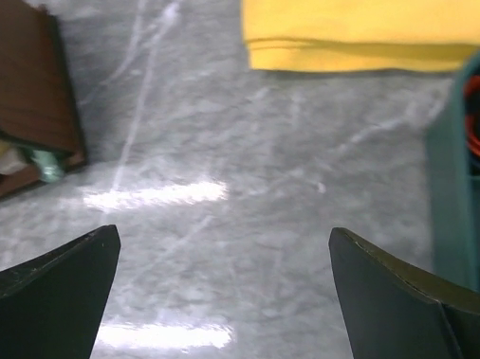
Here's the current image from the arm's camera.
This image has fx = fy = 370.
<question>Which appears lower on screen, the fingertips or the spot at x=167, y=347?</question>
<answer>the spot at x=167, y=347</answer>
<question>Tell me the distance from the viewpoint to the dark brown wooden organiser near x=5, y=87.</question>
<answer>approx. 24.5 centimeters</answer>
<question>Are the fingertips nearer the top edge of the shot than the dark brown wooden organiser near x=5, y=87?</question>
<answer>no</answer>
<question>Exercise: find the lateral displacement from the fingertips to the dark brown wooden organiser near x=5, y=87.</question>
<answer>14.8 centimeters left</answer>
